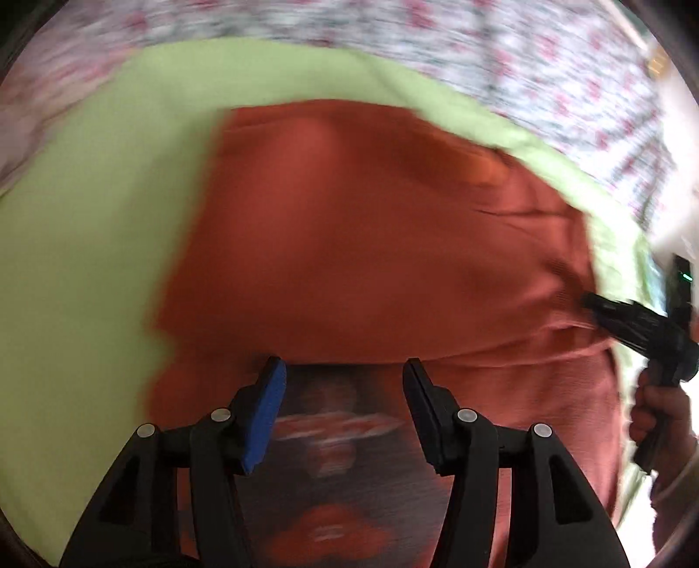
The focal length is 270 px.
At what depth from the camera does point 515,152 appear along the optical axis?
0.295 m

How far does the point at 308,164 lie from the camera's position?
6.96 inches

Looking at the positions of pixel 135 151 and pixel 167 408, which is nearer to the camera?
pixel 167 408

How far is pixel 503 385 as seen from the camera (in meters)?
0.186

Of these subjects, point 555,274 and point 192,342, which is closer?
point 192,342

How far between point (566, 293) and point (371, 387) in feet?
0.832

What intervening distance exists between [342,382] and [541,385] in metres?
0.194

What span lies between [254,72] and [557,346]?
452mm

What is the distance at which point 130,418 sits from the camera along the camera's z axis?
0.391ft

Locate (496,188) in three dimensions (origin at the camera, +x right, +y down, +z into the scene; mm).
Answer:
(173, -120, 257)

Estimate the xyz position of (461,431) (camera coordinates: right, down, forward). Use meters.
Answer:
(0.036, 0.043, 0.070)

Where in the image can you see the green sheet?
[88,245]

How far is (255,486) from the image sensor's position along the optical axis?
0.120 m

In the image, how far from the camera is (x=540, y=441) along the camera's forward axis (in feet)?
0.189

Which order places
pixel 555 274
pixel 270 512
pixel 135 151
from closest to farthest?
1. pixel 270 512
2. pixel 135 151
3. pixel 555 274

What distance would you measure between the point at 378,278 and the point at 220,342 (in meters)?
0.103

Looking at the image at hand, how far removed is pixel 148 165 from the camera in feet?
0.580

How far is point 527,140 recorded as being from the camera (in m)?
0.294
